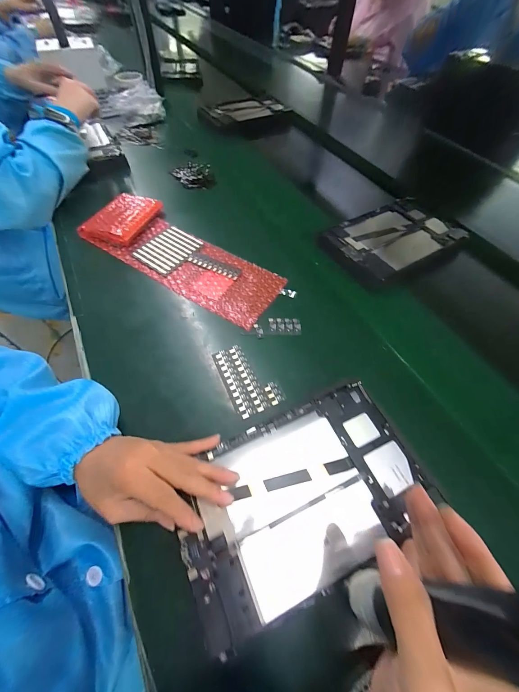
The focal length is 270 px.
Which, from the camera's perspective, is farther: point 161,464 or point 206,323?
point 206,323

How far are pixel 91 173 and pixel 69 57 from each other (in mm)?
558

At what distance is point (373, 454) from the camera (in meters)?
0.291

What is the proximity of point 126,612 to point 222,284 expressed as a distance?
432mm

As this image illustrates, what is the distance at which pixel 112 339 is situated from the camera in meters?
0.390

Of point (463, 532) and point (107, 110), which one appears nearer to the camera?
point (463, 532)

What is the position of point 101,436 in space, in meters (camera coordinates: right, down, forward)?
(-0.157, 0.090, 0.272)

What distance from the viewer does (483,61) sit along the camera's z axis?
0.671 metres

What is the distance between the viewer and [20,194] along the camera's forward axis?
0.459 meters

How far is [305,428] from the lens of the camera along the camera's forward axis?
301 mm

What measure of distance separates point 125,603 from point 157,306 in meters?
0.372

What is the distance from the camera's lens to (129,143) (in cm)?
67.3

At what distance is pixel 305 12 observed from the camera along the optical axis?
1.482 m

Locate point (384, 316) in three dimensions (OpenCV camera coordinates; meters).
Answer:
(0.186, -0.044, 0.403)

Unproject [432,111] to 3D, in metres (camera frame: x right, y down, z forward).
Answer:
(0.513, -0.696, 0.798)

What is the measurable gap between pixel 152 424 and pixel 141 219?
367 millimetres

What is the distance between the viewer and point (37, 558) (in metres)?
0.280

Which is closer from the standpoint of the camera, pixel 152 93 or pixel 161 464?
pixel 161 464

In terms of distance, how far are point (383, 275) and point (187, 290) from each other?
1.023 feet

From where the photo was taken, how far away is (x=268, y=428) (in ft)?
0.993

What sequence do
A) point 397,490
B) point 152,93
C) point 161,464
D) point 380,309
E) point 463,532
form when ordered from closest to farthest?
point 463,532, point 161,464, point 397,490, point 380,309, point 152,93

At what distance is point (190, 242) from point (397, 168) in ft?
3.031

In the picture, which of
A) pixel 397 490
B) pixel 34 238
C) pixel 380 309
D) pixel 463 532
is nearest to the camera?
pixel 463 532
